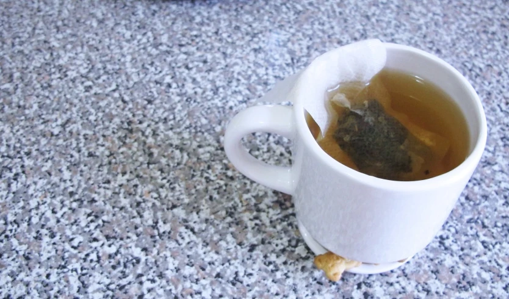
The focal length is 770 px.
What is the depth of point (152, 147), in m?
0.411
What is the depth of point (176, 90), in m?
0.441
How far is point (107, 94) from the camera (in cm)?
43.9
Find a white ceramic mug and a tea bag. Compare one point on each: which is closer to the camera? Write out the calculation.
White ceramic mug: at (354, 193), depth ≈ 30.8 cm
Tea bag: at (382, 134), depth ≈ 34.9 cm
Depths: 30.8 < 34.9
Closer to the camera: white ceramic mug
